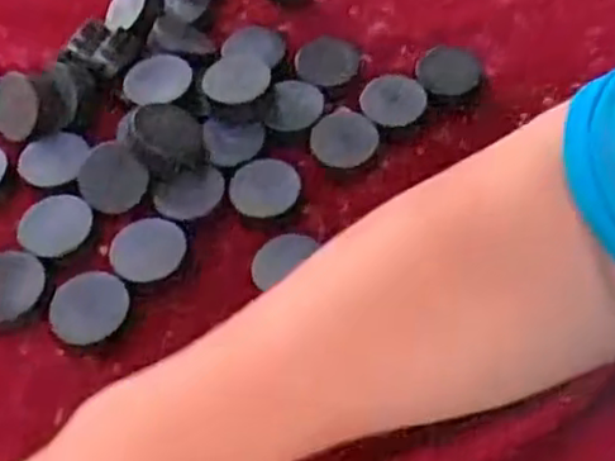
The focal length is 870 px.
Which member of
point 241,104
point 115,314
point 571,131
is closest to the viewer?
point 571,131

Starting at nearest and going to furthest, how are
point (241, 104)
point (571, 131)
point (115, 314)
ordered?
point (571, 131) < point (115, 314) < point (241, 104)

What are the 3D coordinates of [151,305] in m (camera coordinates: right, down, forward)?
(-0.066, 0.032, 0.381)

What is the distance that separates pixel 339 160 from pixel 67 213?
12.5 centimetres

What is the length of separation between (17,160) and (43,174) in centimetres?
1.9

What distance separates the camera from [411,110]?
1.375ft

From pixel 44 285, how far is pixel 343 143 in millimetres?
146

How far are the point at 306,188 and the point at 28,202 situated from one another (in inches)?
5.02

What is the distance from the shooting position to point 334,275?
0.328 m

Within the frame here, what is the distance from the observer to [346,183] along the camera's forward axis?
40.3 centimetres

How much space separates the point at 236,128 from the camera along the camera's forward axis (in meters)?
0.416

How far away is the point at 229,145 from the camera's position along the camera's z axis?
1.355 feet

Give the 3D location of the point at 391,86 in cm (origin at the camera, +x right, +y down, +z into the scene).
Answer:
(4.1, -7.1, 42.4)

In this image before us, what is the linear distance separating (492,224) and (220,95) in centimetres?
16.5

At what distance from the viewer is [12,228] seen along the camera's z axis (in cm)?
40.5

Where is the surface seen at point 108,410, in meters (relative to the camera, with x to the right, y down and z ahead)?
(-0.067, 0.061, 0.309)

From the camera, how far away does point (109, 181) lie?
40.9 cm

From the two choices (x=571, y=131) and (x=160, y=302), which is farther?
(x=160, y=302)

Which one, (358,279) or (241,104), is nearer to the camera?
(358,279)

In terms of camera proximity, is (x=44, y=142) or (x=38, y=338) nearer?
(x=38, y=338)

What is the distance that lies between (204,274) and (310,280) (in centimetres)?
7.2

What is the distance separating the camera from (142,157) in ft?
1.342

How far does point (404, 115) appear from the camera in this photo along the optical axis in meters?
0.419
